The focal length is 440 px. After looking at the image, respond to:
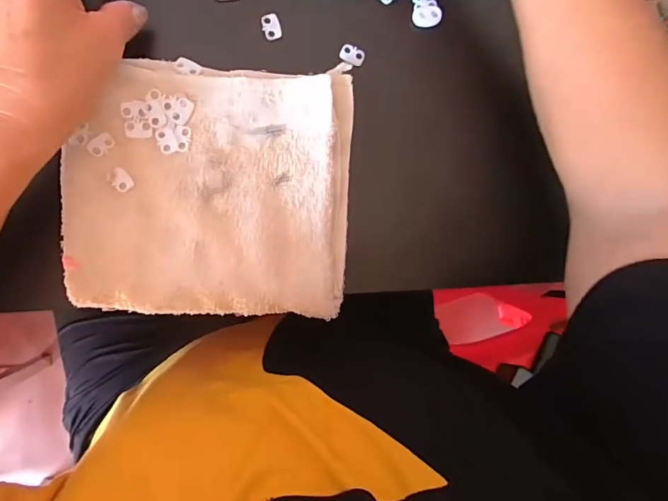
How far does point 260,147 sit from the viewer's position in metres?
0.31

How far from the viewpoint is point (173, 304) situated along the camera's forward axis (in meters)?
0.30

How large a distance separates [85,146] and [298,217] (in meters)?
0.15

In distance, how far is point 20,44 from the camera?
0.733 feet

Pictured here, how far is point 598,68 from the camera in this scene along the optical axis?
0.26 m

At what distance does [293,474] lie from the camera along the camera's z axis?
0.772 ft

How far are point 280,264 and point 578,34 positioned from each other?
0.23 metres

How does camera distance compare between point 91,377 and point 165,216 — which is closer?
point 165,216

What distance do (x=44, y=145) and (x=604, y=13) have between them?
321mm

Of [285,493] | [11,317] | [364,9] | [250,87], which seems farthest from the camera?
[11,317]

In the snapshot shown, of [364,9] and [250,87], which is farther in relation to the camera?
[364,9]

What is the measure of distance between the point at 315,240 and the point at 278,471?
0.491 ft

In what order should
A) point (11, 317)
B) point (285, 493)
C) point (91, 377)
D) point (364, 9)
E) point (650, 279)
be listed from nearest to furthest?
point (285, 493)
point (650, 279)
point (364, 9)
point (91, 377)
point (11, 317)

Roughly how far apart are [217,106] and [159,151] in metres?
0.05

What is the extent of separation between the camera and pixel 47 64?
0.23 meters

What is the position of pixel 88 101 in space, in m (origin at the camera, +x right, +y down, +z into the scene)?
(-0.147, -0.089, 0.255)

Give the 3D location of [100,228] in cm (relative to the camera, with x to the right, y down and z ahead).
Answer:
(-15.9, -1.5, 29.0)

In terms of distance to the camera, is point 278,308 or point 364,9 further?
point 364,9

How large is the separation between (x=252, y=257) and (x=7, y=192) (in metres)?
0.15

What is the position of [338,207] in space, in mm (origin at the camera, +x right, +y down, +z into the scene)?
(3, -31, 324)

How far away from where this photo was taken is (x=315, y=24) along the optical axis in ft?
1.10

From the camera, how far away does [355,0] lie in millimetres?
340

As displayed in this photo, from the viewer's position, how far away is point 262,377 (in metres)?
0.32
